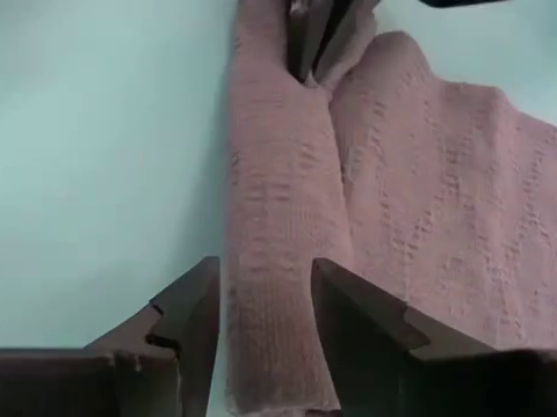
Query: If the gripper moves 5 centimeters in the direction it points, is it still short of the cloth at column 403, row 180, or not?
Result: yes
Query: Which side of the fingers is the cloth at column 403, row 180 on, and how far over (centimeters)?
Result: right 9.3 centimeters
